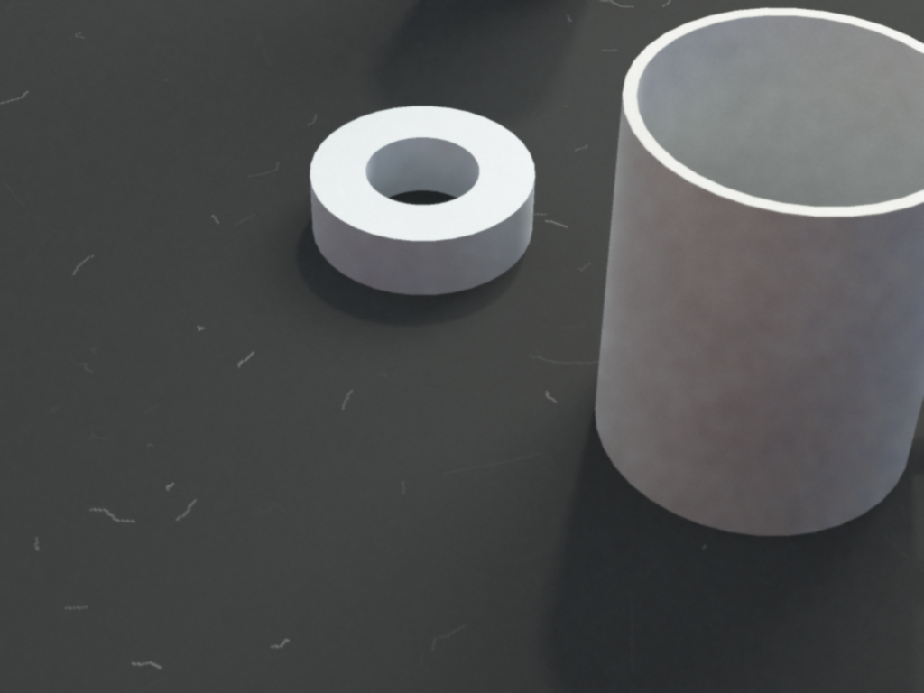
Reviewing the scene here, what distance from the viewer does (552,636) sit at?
1.351ft

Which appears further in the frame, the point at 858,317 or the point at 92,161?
the point at 92,161

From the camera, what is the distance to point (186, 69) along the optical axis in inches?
22.83

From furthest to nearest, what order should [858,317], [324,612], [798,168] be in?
[798,168] → [324,612] → [858,317]

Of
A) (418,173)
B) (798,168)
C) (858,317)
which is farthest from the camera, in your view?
(418,173)

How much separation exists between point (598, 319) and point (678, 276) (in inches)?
3.83

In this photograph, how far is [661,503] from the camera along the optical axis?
441 mm

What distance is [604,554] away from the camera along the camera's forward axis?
0.430 metres

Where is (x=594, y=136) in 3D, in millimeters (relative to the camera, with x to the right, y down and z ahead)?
(40, -64, 556)

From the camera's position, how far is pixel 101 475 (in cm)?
44.7

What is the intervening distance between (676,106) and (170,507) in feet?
0.507

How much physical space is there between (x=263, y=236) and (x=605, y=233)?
98 millimetres

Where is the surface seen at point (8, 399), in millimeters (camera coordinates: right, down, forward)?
(-116, 14, 467)

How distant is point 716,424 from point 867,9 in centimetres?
24.9

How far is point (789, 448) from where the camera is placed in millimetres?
416

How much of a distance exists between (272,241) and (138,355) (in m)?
0.058

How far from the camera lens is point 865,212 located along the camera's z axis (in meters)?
0.372

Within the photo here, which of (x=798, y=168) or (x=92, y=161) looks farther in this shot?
(x=92, y=161)

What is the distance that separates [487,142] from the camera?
520 mm

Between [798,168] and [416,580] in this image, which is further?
[798,168]

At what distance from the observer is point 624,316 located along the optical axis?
1.384 ft

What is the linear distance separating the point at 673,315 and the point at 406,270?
0.362 feet

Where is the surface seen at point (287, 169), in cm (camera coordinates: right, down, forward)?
(-5.2, -5.3, 54.1)
